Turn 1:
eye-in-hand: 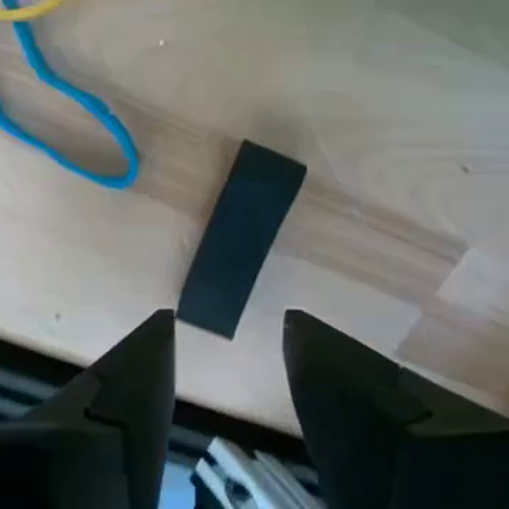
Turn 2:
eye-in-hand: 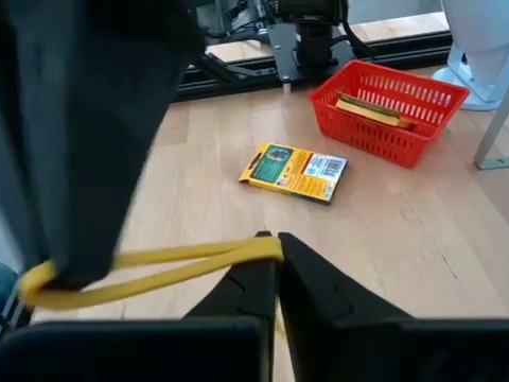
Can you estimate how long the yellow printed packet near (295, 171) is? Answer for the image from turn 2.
Approx. 4.3in
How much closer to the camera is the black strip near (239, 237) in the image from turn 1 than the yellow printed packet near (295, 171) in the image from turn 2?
10.7in
